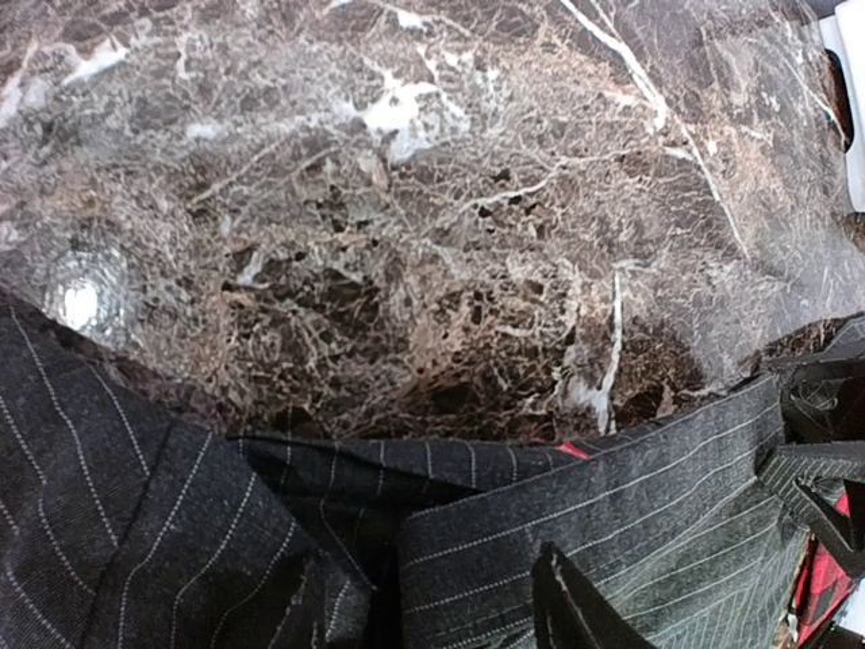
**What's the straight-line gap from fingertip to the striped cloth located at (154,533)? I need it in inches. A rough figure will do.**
2 inches.

